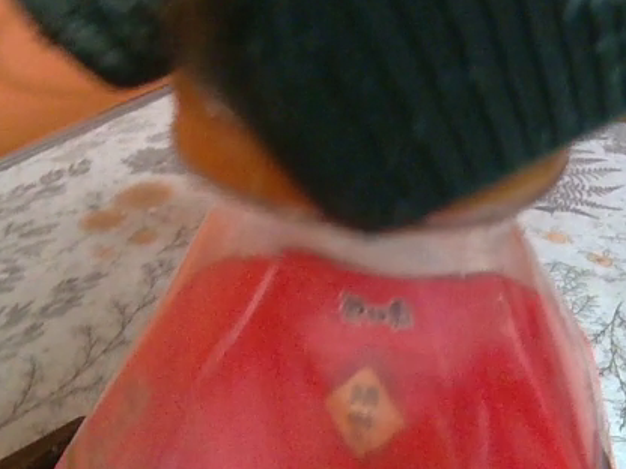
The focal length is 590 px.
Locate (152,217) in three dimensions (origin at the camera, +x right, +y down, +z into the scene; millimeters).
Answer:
(-110, -12, 424)

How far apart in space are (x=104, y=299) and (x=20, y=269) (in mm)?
64

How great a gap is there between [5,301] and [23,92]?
0.868 feet

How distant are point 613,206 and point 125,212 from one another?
14.31 inches

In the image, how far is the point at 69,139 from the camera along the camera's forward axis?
0.54 meters

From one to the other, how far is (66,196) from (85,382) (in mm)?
195

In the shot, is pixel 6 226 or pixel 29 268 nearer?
pixel 29 268

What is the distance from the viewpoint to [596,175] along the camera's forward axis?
1.571ft

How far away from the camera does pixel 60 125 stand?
0.58 metres

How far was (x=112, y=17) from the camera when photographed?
48mm

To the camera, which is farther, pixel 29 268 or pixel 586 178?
pixel 586 178

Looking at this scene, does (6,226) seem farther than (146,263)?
Yes

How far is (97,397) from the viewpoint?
287mm

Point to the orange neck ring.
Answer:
(221, 164)

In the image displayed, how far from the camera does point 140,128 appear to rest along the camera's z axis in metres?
0.55

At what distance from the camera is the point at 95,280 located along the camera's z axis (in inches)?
14.29

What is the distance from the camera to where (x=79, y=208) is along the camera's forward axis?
434 millimetres

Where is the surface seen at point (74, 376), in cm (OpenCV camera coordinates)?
(-11.5, 6.9, 29.8)
